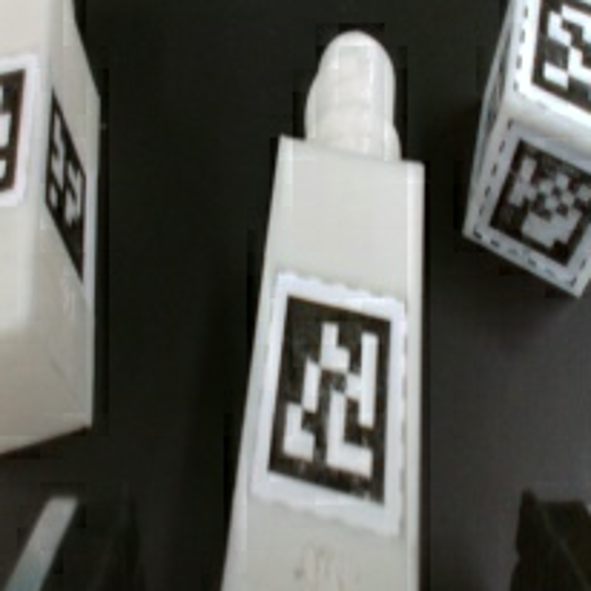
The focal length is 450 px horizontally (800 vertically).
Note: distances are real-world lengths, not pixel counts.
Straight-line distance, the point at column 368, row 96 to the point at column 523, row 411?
2.2 inches
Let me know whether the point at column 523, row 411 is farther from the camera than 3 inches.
yes
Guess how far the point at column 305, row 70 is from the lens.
5.6 inches
